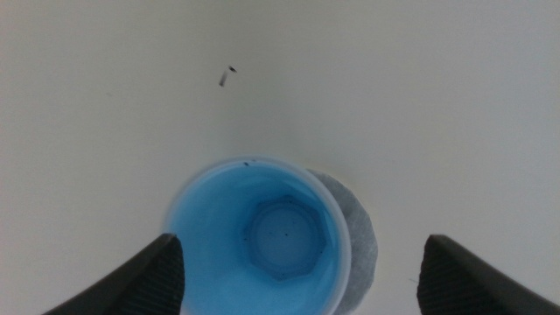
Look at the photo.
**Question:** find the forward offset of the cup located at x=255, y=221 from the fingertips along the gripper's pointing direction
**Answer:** Along the gripper's pointing direction, the cup located at x=255, y=221 lies ahead of the fingertips by 8.9 cm.

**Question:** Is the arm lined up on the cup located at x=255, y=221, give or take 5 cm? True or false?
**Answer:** True

